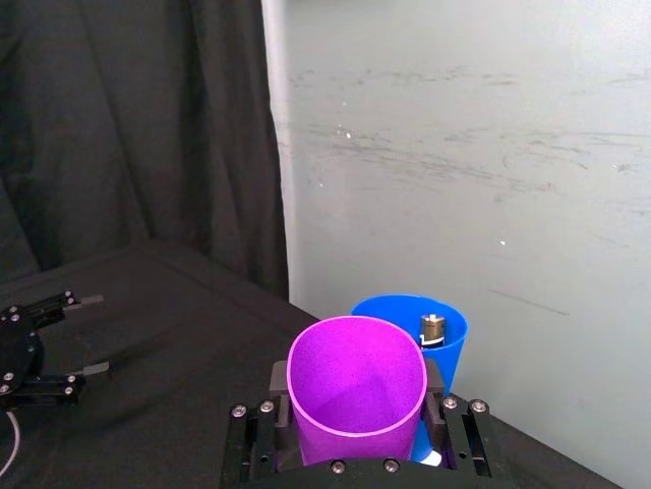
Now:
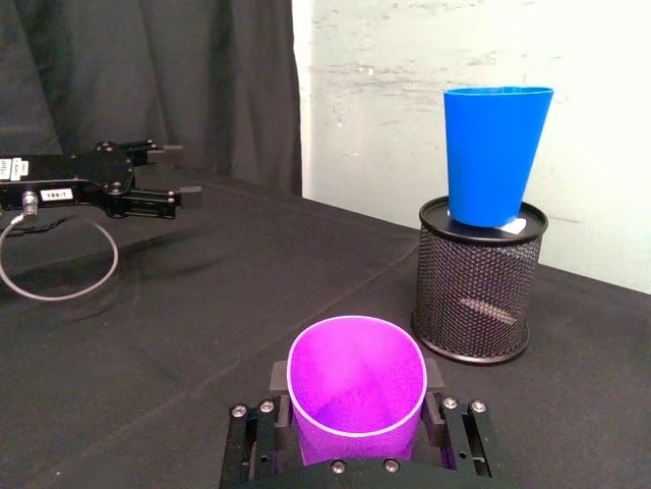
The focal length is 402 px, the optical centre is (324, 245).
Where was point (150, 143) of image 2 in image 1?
[68, 295]
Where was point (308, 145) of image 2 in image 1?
[292, 200]
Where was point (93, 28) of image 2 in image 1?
[53, 112]
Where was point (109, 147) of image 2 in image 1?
[16, 314]
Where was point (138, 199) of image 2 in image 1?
[31, 394]
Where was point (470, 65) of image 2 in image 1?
[447, 140]
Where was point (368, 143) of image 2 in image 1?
[349, 206]
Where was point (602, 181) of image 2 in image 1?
[589, 276]
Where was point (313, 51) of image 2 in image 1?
[292, 109]
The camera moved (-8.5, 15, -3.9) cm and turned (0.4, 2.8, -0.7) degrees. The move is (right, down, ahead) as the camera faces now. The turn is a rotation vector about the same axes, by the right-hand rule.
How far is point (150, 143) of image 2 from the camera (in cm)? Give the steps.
Same point in image 1: (68, 295)
Lens distortion: small
With the camera's turn undone = (68, 295) rotated by (-0.4, -2.8, 0.7) degrees = (39, 296)
Shift in y = 296 - 143 = 153 px
Pixels from centre = 296 - 245 = 51 px
Depth = (focal length * move down - pixels from centre * move ahead) / shift = (402 * 15 - 51 * (-3.9)) / 153 = (6030 - (-198.9)) / 153 = 6228.9 / 153 = 40.7 cm
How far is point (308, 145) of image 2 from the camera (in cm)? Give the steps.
Same point in image 1: (292, 200)
Lens distortion: small
With the camera's turn undone = (292, 200) rotated by (-0.4, -2.8, 0.7) degrees = (273, 202)
Shift in y = 202 - 145 = 57 px
Pixels from centre = 202 - 245 = -43 px
Depth = (focal length * move down - pixels from centre * move ahead) / shift = (402 * 15 - (-43) * (-3.9)) / 57 = (6030 - 167.7) / 57 = 5862.3 / 57 = 102.8 cm
